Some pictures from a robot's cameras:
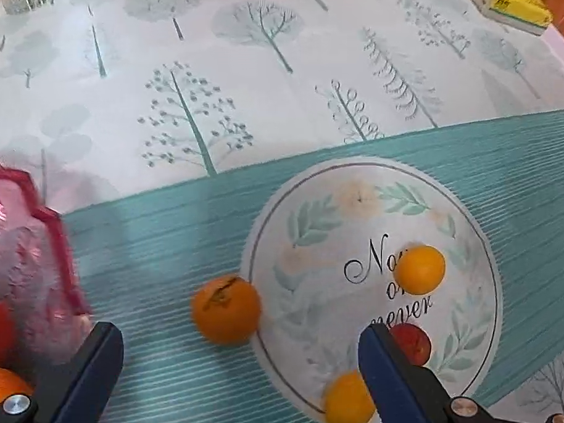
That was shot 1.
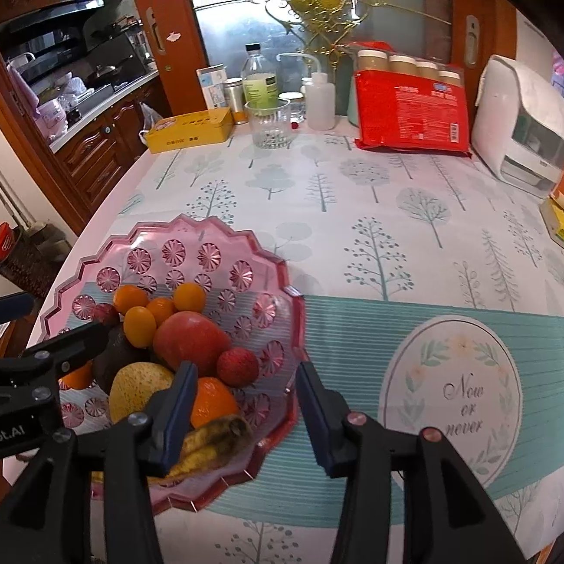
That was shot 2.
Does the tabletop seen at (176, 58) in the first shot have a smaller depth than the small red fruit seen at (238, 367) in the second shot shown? no
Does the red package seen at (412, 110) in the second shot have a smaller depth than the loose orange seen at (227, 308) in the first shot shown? no
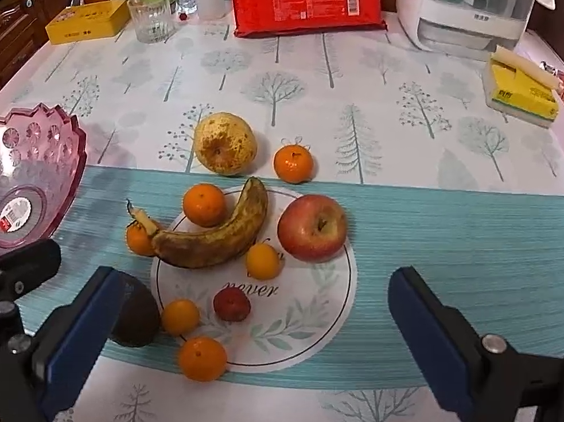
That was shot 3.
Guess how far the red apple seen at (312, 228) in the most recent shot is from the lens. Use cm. 30.5 centimetres
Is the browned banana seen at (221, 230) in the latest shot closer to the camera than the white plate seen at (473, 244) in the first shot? no
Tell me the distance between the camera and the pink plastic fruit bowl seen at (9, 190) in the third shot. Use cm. 40.2 centimetres
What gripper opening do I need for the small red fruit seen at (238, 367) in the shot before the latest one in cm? 3.2 centimetres
